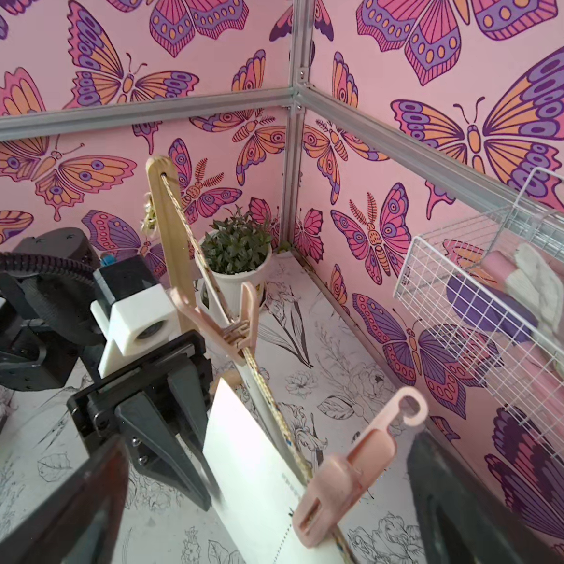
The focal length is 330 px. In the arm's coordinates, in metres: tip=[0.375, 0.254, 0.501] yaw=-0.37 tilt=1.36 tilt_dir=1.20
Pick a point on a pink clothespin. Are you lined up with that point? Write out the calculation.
Pink clothespin: pixel (345, 476)
Going straight down, the gripper lands at: (264, 543)
Offset right in the image ~ 0.026 m
Offset up in the image ~ 0.004 m
Image right, in the arm's axes = (cos(yaw), sin(yaw)) = (cos(-0.37), sin(-0.37)) = (0.932, -0.362)
Image up, in the arm's axes = (-sin(yaw), cos(yaw)) = (0.362, 0.932)
Move = offset right * image right + offset up * image up = 0.026 * (0.932, -0.362) + 0.004 * (0.362, 0.932) = (0.026, -0.006) m
New position = tip + move = (0.375, 0.254) + (0.026, -0.006) = (0.401, 0.248) m
Length of the move = sqrt(0.026**2 + (-0.006)**2) = 0.027 m
Lined up (within 0.02 m)? 0.027 >= 0.02, so no
